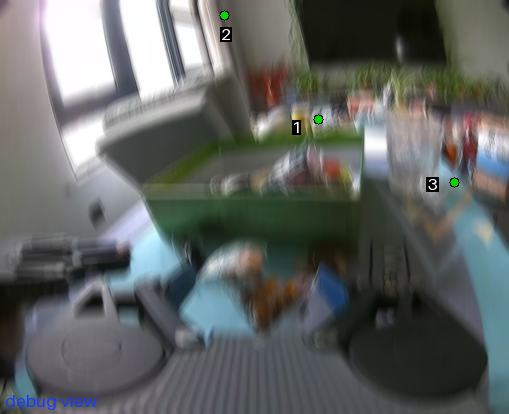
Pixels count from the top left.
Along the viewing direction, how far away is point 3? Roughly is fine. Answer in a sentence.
The camera is 0.26 meters from point 3.
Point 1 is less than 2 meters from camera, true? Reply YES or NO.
YES
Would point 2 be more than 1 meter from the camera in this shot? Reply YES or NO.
YES
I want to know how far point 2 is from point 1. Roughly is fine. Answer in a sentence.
That's roughly 1.94 meters.
